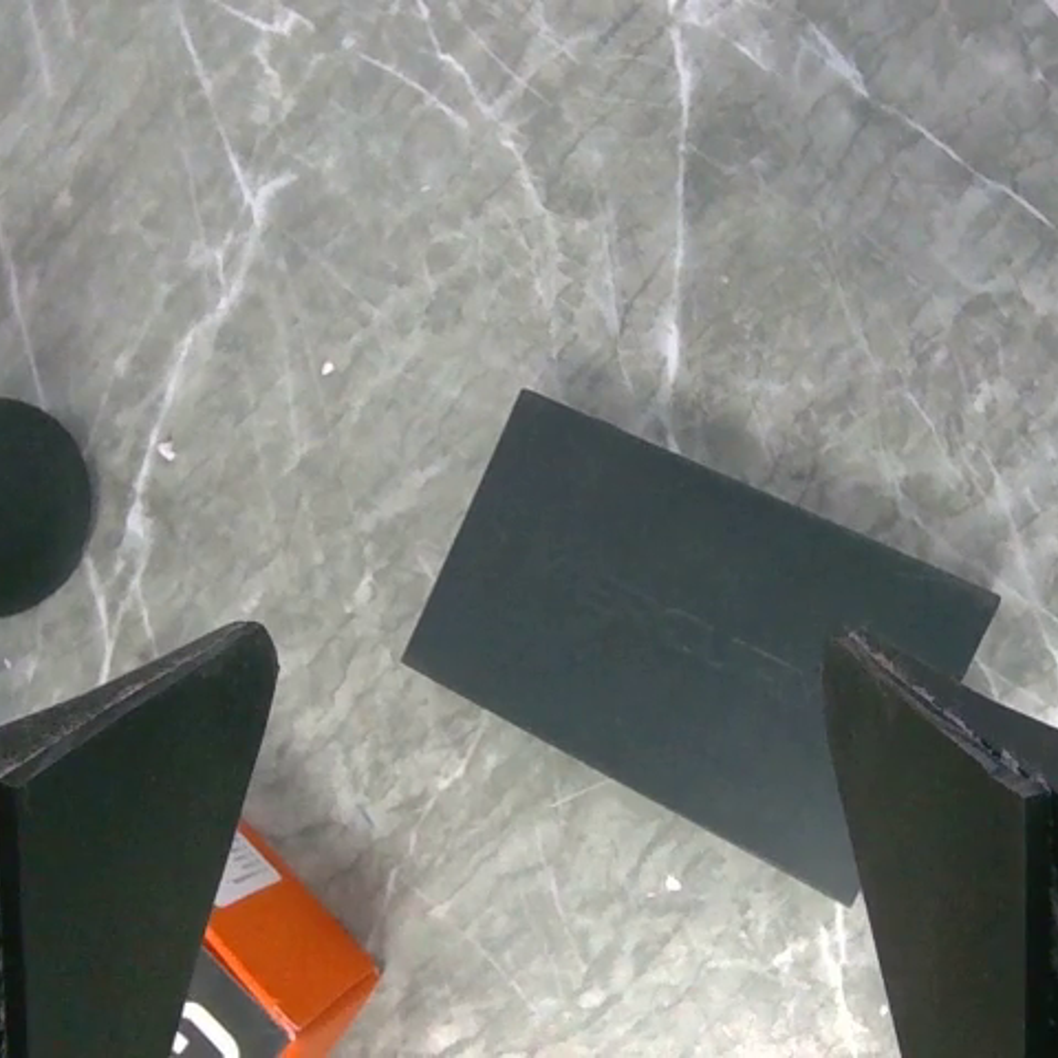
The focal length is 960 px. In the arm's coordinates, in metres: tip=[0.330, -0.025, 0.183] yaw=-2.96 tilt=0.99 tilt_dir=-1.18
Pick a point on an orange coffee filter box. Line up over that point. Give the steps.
Orange coffee filter box: pixel (281, 990)
Where the gripper would land: (712, 625)
Error right in the image ≈ -0.133 m
Error up in the image ≈ -0.115 m
Image right, in the arm's axes = (cos(yaw), sin(yaw)) = (cos(-2.96), sin(-2.96)) = (-0.984, -0.181)
Image up, in the arm's axes = (-sin(yaw), cos(yaw)) = (0.181, -0.984)
Move = error right · image right + error up · image up = -0.133 · (-0.984, -0.181) + (-0.115) · (0.181, -0.984) = (0.110, 0.137) m
Goal = tip + move = (0.330, -0.025) + (0.110, 0.137) = (0.440, 0.112) m
Length of the move = √(0.110² + 0.137²) = 0.176 m
Lined up before moving (within 0.02 m)? 0.176 ≥ 0.02, so no
